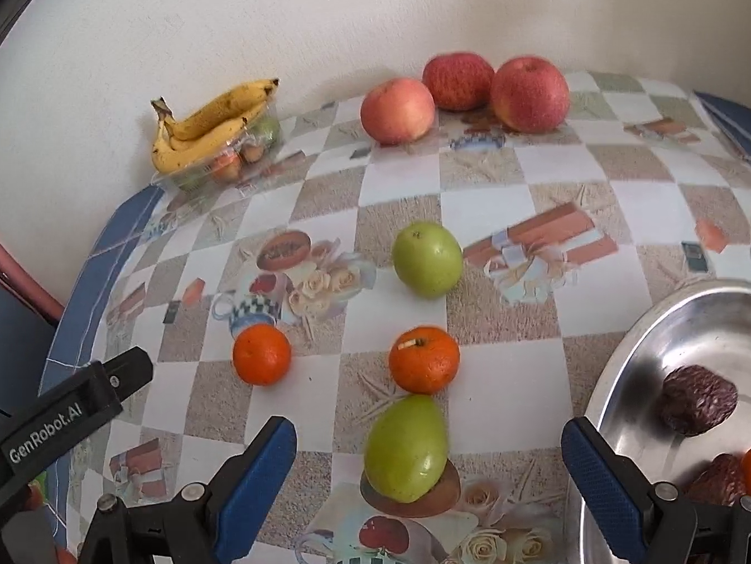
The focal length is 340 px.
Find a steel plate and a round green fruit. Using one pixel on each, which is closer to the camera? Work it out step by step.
Steel plate: at (707, 310), depth ≈ 14.9 cm
Round green fruit: at (427, 259), depth ≈ 17.7 cm
Comparison: 14.9 < 17.7
Closer: steel plate
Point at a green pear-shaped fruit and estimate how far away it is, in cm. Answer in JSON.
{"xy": [407, 448], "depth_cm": 14.3}
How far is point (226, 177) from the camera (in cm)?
33.9
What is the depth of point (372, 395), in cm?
19.3
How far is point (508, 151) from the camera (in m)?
0.263
